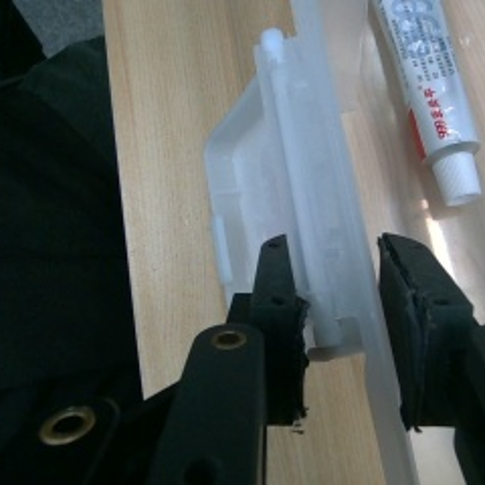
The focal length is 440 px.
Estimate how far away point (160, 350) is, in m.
0.175
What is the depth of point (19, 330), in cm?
18.9
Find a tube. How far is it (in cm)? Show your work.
Position in the image: (455, 146)
Endpoints: (406, 106), (464, 88)
Size in the image = √((464 - 406)² + (106 - 88)²) = 61 px
Physical size ≈ 2.2 cm
Depth = focal length · physical size / size in the image = 440 · 2.2 / 61 = 15.9 cm
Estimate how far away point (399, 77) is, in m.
0.175
